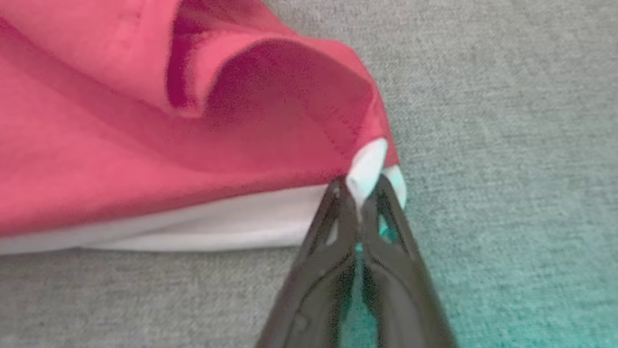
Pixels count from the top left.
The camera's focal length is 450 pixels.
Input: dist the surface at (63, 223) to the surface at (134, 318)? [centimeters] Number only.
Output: 2.6
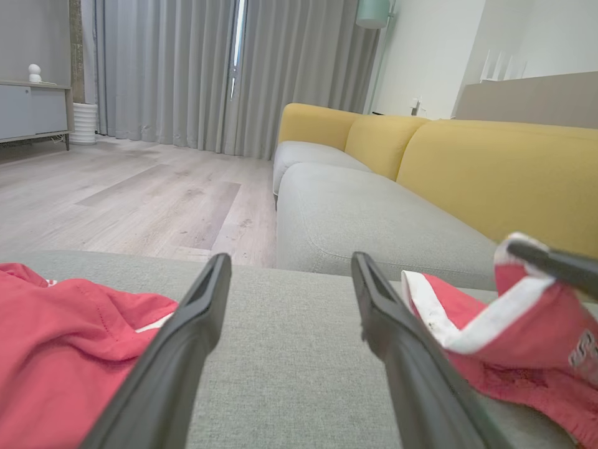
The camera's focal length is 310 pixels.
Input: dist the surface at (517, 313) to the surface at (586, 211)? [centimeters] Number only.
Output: 64.5
